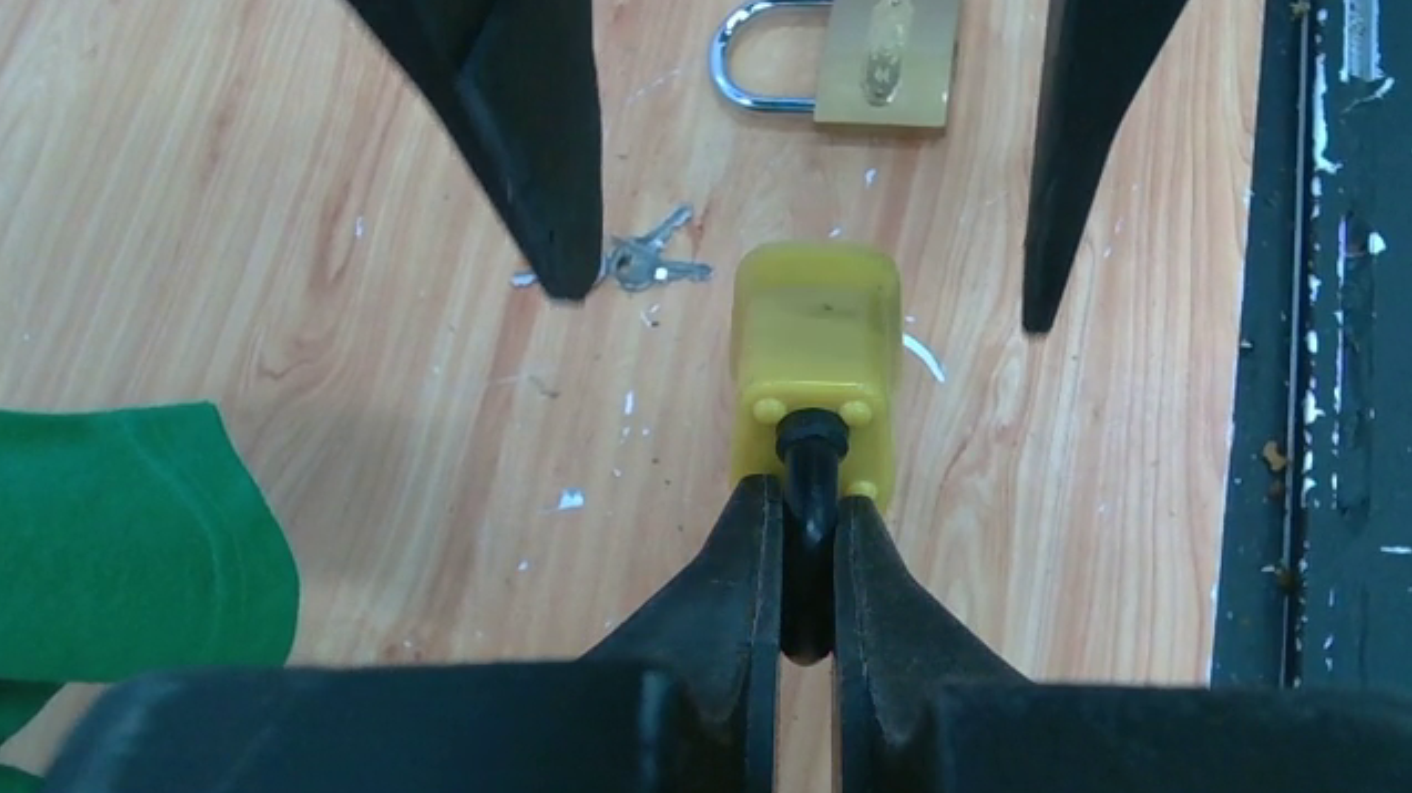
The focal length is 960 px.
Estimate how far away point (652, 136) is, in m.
0.389
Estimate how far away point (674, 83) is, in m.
0.395
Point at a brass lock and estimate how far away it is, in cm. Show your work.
Location: (885, 65)
Edges: (710, 47), (956, 53)
Size in pixels = √((956 - 710)² + (53 - 47)²) = 246 px
True size ≈ 10.1 cm
Distance = focal length × true size / size in pixels = 960 × 10.1 / 246 = 39.4 cm
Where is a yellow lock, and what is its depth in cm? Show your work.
Location: (814, 286)
Edges: (732, 369), (893, 376)
Size in pixels = √((893 - 732)² + (376 - 369)²) = 161 px
True size ≈ 2.4 cm
Distance = focal length × true size / size in pixels = 960 × 2.4 / 161 = 14.3 cm
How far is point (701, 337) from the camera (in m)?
0.359
